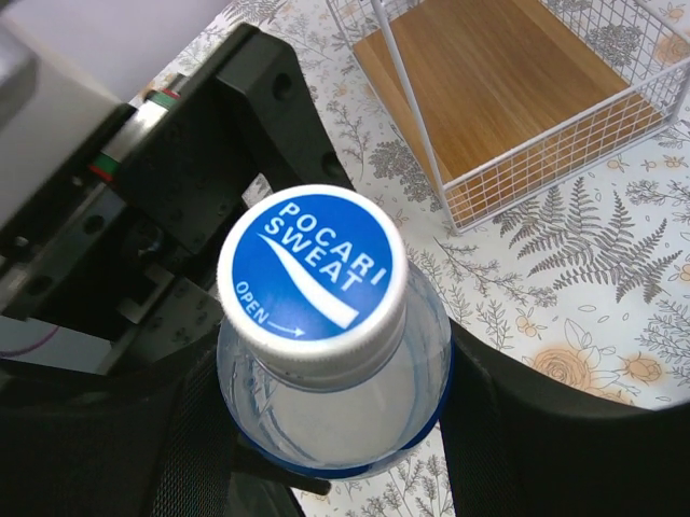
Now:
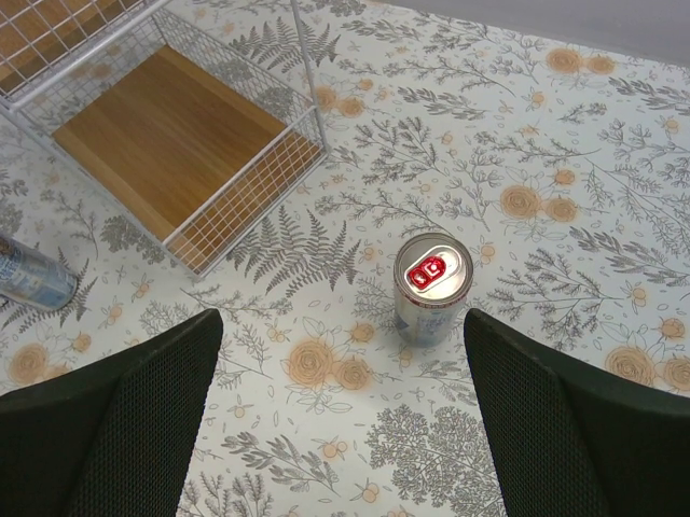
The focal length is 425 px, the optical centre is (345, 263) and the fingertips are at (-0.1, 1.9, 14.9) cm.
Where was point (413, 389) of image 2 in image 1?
out of view
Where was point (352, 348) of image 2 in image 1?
[621, 381]
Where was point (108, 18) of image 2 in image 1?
out of view
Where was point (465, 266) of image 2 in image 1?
out of view
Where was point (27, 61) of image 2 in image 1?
out of view
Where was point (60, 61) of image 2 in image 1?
out of view
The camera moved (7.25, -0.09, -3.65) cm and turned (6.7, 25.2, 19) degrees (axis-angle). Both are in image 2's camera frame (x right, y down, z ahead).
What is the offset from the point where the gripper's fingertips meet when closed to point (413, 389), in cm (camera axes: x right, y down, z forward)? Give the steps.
In image 1: out of view, so can't triangulate
Estimated depth: about 37.5 cm
Right of the camera = (x - centre x) * depth / focal length = (413 - 345) * 37.5 / 425 = 6.0 cm
Down from the camera = (y - centre y) * depth / focal length = (389 - 263) * 37.5 / 425 = 11.1 cm
Offset = (right, down, depth) - fingertips = (6.0, 11.1, 37.5) - (-0.1, 1.9, 14.9) = (6.1, 9.2, 22.6) cm
Between the fingers? no
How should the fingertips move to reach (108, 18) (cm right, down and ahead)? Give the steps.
In image 1: out of view, so can't triangulate
Estimated depth: about 22.5 cm
Right of the camera: about -12.7 cm
Down from the camera: about -13.1 cm
Offset = (right, down, depth) - fingertips = (-12.7, -13.1, 22.5) - (-0.1, 1.9, 14.9) = (-12.6, -15.0, 7.6) cm
Between the fingers? no
